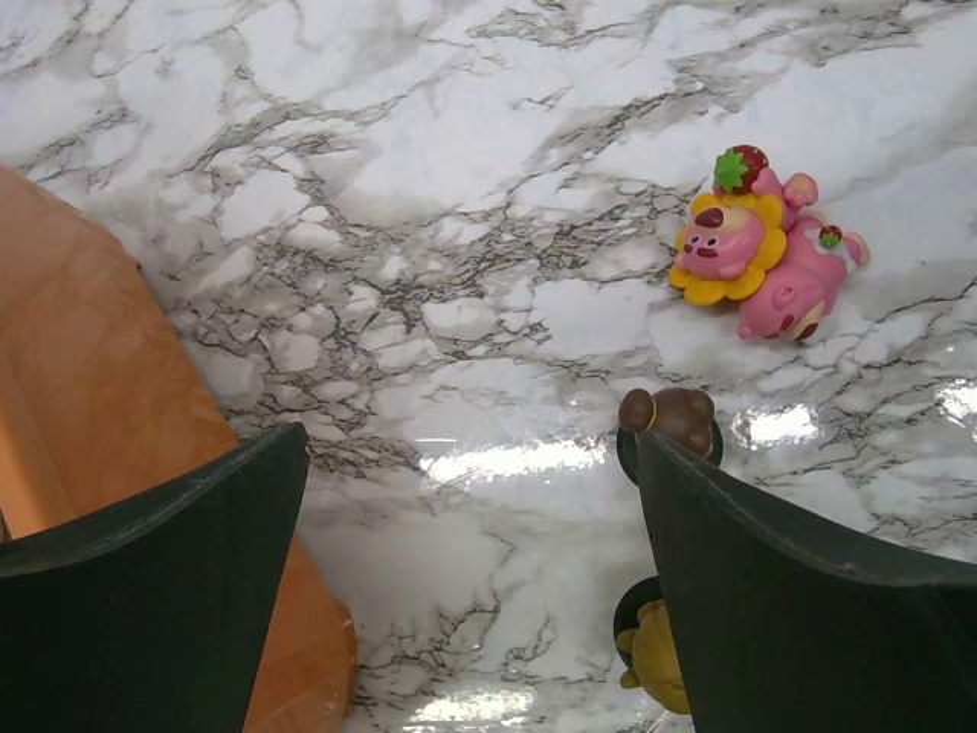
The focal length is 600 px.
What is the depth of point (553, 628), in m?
0.272
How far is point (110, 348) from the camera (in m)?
0.242
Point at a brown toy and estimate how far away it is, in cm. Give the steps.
Pixel: (680, 413)
Opposite edges: (626, 397), (712, 428)
Span in pixels = sqrt((712 - 626)**2 + (428 - 397)**2) = 91 px
Physical span ~ 3.4 cm
Distance = focal length * physical span / span in pixels = 600 * 3.4 / 91 = 22.4 cm
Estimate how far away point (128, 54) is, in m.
0.403
